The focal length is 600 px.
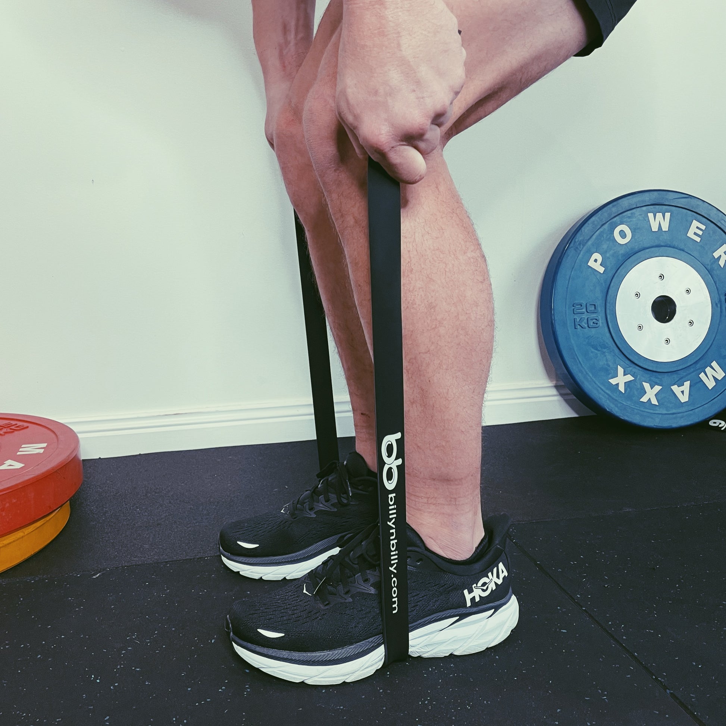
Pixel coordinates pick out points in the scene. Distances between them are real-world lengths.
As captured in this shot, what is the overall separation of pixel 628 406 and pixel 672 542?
614mm

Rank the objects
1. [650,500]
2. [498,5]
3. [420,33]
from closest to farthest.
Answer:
1. [420,33]
2. [498,5]
3. [650,500]

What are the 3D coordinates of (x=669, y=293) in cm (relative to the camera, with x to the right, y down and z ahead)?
(84, -19, 164)

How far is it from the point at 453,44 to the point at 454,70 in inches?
1.0

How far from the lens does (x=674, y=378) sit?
1.65 m

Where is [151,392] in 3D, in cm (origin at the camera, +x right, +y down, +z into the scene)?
(-56, 8, 160)

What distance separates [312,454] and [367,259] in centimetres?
91

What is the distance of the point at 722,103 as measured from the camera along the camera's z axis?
179 centimetres

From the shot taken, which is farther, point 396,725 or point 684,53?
point 684,53

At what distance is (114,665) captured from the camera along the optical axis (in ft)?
2.55

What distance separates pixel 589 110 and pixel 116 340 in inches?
56.7

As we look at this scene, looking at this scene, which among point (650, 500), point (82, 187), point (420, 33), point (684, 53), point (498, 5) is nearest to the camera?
point (420, 33)

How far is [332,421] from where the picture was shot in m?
1.11

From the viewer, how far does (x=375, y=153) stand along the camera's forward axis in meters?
0.61

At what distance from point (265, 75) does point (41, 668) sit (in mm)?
995

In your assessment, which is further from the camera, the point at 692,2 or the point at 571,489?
the point at 692,2

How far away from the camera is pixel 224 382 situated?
1639 mm

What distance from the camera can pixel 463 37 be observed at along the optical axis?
2.33 ft

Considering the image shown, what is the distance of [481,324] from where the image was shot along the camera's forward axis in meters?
0.74

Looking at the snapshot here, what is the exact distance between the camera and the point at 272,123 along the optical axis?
102 centimetres

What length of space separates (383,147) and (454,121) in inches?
8.2

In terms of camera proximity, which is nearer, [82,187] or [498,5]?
[498,5]

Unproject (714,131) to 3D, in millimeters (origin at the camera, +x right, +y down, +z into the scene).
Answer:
(1055, -695, 1808)
